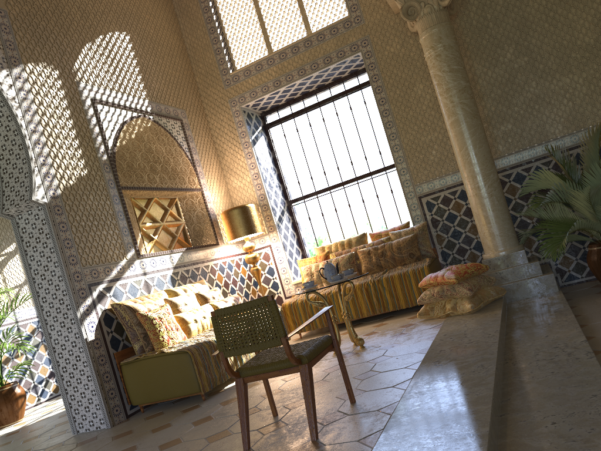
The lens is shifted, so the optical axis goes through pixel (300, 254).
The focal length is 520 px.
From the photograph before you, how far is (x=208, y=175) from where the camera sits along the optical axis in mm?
10935

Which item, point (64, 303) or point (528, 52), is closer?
point (64, 303)

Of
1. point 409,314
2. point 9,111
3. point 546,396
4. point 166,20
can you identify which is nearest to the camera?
point 546,396

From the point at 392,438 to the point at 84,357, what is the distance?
15.7 feet

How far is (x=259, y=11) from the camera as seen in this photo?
1109 cm

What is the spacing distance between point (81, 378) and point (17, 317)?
19.3ft

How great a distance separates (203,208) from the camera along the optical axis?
1047cm

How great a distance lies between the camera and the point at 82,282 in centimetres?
713

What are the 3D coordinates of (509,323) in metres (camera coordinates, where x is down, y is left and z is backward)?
(0.92, -2.77, -6.89)

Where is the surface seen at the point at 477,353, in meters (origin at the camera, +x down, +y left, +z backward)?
(1.00, -1.79, -5.25)

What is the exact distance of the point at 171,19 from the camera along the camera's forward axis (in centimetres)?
1133

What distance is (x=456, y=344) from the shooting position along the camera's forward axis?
586 centimetres

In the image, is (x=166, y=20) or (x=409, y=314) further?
(x=166, y=20)

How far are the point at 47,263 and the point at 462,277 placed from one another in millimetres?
5768

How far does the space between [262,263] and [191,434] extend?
6.24 metres

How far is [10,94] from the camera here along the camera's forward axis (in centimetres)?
691

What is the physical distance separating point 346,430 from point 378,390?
91 cm

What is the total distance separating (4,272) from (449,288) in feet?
32.2

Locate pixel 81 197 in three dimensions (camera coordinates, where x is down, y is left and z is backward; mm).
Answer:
(-826, 3181, -7542)

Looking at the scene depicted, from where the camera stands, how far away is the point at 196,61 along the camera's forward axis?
1151 cm

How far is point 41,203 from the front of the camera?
22.5 feet

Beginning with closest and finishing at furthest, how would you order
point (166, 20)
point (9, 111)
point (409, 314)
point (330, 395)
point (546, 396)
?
point (546, 396) < point (330, 395) < point (9, 111) < point (409, 314) < point (166, 20)

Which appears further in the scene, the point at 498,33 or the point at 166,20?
the point at 166,20
